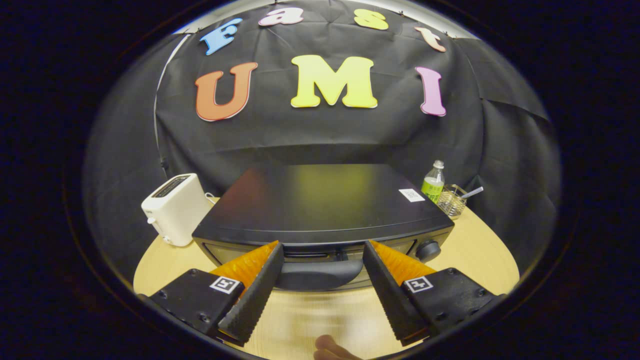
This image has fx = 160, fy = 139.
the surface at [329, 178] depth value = 0.281 meters
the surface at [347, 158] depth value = 0.626 meters
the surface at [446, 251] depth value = 0.286 meters
